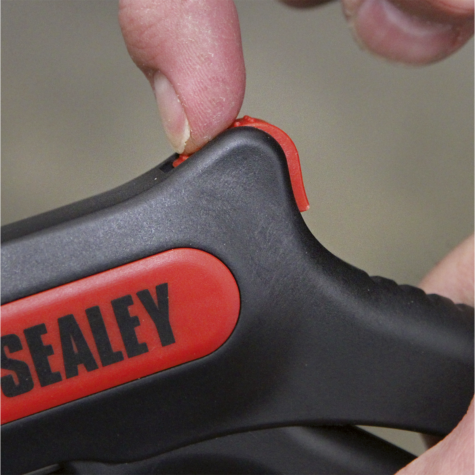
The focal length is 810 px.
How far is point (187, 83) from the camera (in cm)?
13.6
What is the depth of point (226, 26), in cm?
13.6
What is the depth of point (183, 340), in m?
0.124
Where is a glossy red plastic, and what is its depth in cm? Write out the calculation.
Pixel: (287, 150)
Opposite edges: (232, 125), (309, 206)
Span in the image = √((309 - 232)² + (206 - 125)²) = 112 px
Actual span ≈ 1.8 cm
Distance = focal length · actual span / span in the image = 810 · 1.8 / 112 = 13.0 cm
